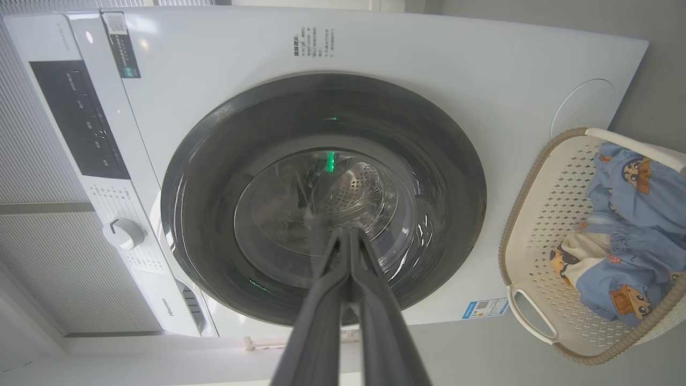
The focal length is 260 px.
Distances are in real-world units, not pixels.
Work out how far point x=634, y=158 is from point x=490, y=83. The direct distance between point x=634, y=158 and point x=490, y=83 works out to 18.6 cm.
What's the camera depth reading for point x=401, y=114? Relative to the camera, point x=401, y=114 sits at a depth of 30.7 cm.
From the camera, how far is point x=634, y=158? Relative to the camera, point x=634, y=158 sits at a depth of 28.3 cm.
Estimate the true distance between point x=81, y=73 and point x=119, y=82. The vector from point x=81, y=73 to point x=119, y=82 has a length of 4.4 cm.
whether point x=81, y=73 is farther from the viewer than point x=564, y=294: no
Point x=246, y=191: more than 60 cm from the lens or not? no
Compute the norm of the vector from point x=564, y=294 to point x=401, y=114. The distance from point x=564, y=294 to point x=401, y=114 is 42.3 cm.
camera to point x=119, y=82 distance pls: The distance from the camera to point x=119, y=82 comes out to 30.1 cm.
